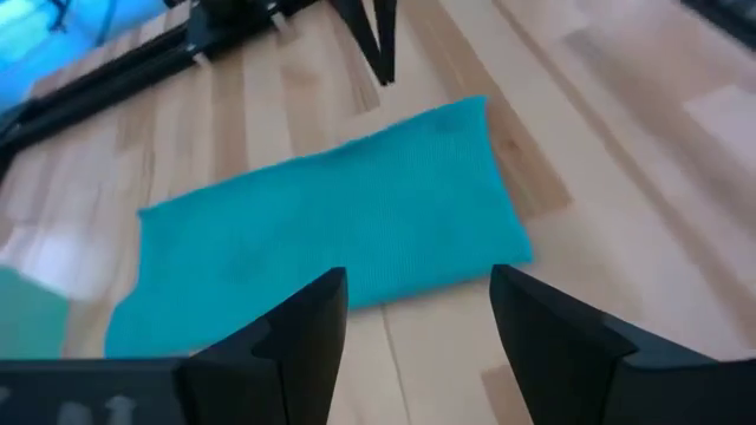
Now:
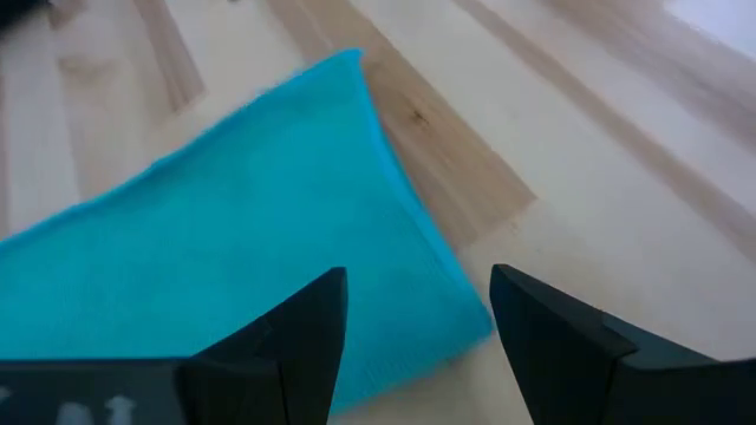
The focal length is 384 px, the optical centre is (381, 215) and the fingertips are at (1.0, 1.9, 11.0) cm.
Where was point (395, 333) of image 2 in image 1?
[477, 258]
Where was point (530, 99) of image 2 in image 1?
[585, 146]
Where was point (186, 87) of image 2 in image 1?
[367, 101]
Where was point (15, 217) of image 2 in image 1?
[252, 159]
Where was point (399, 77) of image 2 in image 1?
[506, 118]
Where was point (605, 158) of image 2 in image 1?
[621, 187]
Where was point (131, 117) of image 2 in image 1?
[329, 112]
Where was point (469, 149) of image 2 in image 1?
[541, 168]
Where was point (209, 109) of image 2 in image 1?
[382, 117]
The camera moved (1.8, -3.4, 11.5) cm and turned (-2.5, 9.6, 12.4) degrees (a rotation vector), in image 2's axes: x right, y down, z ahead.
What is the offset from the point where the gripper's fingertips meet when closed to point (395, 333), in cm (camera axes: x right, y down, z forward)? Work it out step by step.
Same point in image 1: (477, 258)
Lens distortion: small
Corrected for the turn = (477, 258) rotated by (2.5, -9.6, -12.4) degrees = (416, 226)
Parallax in y = 226 - 333 = -107 px
Pixels from centre = 226 - 215 = 11 px
Depth = (focal length * move down - pixels from centre * move ahead) / parallax = (384 * (-3.4) - 11 * 11.5) / (-107) = (-1305.6 - 126.5) / (-107) = -1432.1 / (-107) = 13.4 cm
Right of the camera = (x - centre x) * depth / focal length = (395 - 381) * 13.4 / 384 = 0.5 cm
Down from the camera = (y - centre y) * depth / focal length = (333 - 215) * 13.4 / 384 = 4.1 cm
Offset = (right, down, depth) - fingertips = (0.5, 4.1, 13.4) - (1.0, 1.9, 11.0) = (-0.5, 2.2, 2.4) cm
Between the fingers? no
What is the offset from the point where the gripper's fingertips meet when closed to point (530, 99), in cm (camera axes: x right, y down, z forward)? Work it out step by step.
Same point in image 1: (585, 146)
Lens distortion: small
Corrected for the turn = (585, 146) rotated by (2.5, -9.6, -12.4) degrees = (491, 101)
Parallax in x = 491 - 530 = -39 px
Pixels from centre = 491 - 381 = 110 px
Depth = (focal length * move right - pixels from centre * move ahead) / parallax = (384 * 1.8 - 110 * 11.5) / (-39) = (691.2 - 1265) / (-39) = -573.8 / (-39) = 14.7 cm
Right of the camera = (x - centre x) * depth / focal length = (530 - 381) * 14.7 / 384 = 5.7 cm
Down from the camera = (y - centre y) * depth / focal length = (99 - 215) * 14.7 / 384 = -4.4 cm
Offset = (right, down, depth) - fingertips = (5.7, -4.4, 14.7) - (1.0, 1.9, 11.0) = (4.7, -6.3, 3.7) cm
Between the fingers? no
